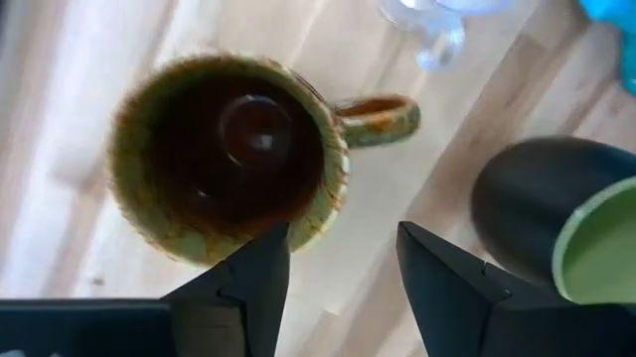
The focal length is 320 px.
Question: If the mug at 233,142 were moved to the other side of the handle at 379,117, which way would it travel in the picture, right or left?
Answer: Right

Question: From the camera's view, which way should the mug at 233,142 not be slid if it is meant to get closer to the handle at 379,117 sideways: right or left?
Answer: Left

